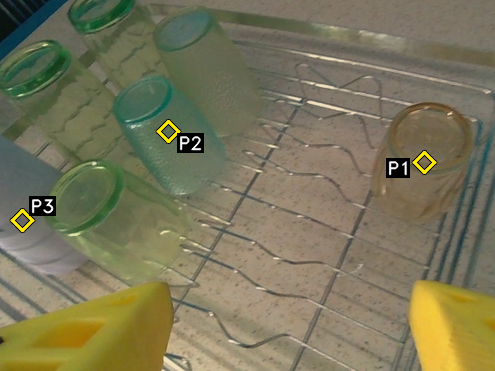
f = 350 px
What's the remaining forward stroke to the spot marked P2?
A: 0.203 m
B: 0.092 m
A: 0.203 m
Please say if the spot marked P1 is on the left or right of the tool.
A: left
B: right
B: right
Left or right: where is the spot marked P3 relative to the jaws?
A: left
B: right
A: left
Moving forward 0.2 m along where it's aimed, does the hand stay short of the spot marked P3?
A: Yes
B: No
B: No
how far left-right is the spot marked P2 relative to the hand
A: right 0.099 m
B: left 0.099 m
B: left 0.099 m
